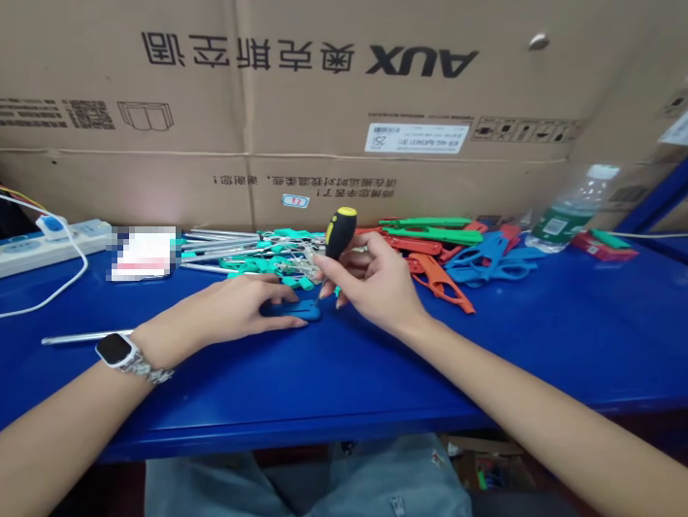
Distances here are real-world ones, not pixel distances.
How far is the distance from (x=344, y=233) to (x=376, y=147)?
253 mm

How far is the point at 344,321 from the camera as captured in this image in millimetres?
352

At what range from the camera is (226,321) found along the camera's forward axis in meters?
0.27

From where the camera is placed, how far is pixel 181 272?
40.6 centimetres

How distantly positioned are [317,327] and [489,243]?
33.4 centimetres

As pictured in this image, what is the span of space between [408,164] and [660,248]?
0.60 metres

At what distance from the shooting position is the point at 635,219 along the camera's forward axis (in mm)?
687

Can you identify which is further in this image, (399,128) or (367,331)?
(399,128)

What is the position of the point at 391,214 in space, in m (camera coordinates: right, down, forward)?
(0.082, -0.104, 0.566)

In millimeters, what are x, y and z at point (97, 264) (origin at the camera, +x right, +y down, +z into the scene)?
(-338, 10, 393)

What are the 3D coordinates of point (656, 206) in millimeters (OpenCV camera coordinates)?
(583, -130, 655)

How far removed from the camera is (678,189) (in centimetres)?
63.0

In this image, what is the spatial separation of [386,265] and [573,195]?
42.7 centimetres

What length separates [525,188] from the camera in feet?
1.88

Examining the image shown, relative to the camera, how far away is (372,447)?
0.44 m

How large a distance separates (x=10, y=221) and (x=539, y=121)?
83.3cm

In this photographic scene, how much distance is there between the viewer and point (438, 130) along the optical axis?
457 mm

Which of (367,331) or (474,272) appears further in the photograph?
(474,272)

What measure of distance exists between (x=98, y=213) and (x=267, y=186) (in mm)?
278

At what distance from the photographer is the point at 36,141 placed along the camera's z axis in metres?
0.37
